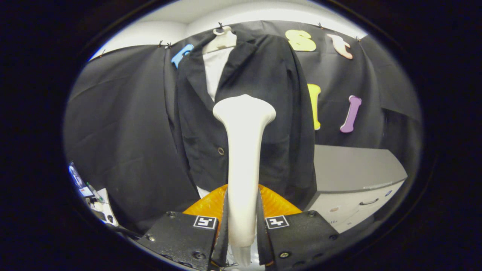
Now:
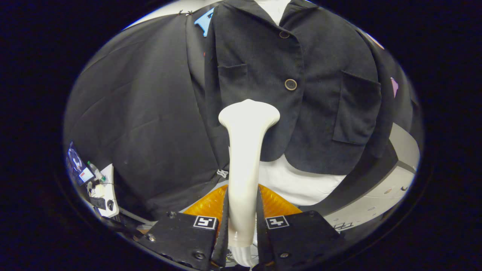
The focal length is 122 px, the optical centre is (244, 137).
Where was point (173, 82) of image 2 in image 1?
[153, 126]
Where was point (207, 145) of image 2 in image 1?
[186, 180]
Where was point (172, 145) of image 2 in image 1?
[156, 179]
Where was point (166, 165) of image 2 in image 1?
[152, 195]
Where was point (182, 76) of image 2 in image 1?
[160, 121]
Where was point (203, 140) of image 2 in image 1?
[182, 176]
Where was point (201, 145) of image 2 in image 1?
[180, 180]
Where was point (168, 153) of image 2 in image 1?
[153, 185]
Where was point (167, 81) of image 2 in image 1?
[149, 125]
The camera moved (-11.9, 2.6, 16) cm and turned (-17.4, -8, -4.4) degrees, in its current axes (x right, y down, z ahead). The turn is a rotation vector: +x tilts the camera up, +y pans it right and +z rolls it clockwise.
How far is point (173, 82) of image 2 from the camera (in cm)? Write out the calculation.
In image 1: (153, 126)
Lens distortion: too large to triangulate
Depth ~ 60.0 cm
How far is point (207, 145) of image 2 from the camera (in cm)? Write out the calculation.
In image 1: (186, 180)
Lens distortion: too large to triangulate
Depth ~ 100.2 cm
